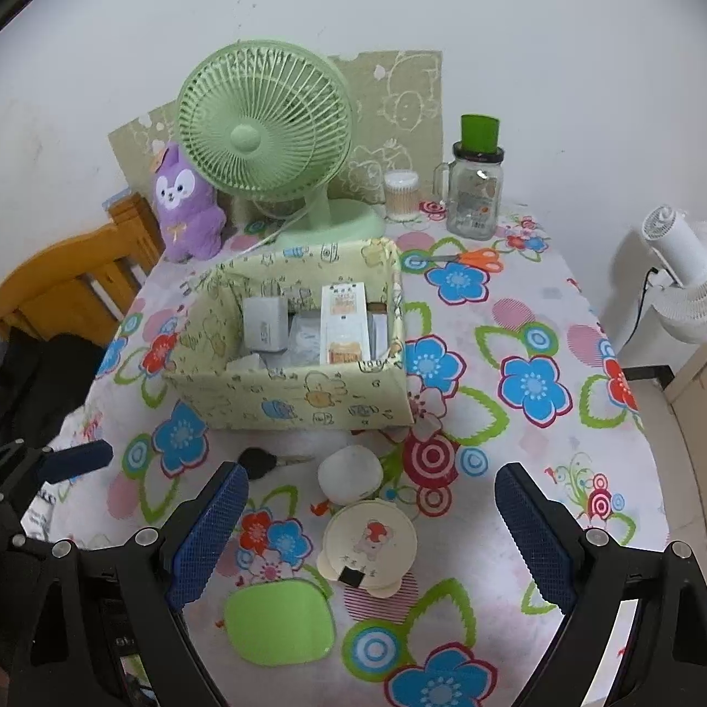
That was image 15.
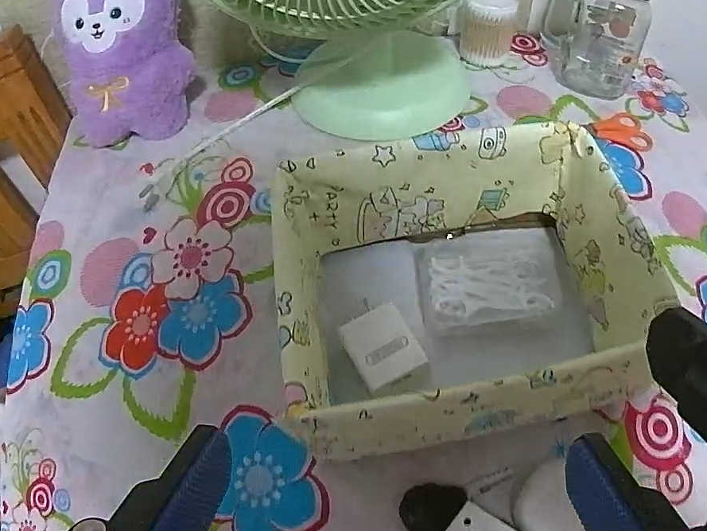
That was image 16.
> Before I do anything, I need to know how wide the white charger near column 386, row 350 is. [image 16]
1.5 inches
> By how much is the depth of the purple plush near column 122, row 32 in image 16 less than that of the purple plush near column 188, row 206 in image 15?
4.3 inches
